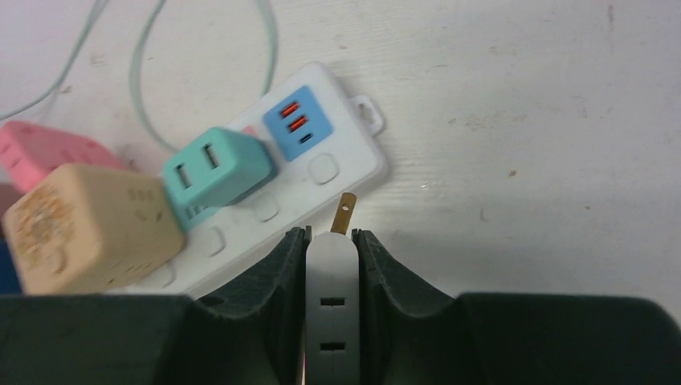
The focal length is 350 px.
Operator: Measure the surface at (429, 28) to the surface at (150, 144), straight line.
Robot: about 21.7 centimetres
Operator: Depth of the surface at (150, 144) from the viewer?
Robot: about 26.6 centimetres
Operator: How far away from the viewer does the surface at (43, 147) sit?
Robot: about 20.3 centimetres
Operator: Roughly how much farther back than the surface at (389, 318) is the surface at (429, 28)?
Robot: about 15.4 centimetres
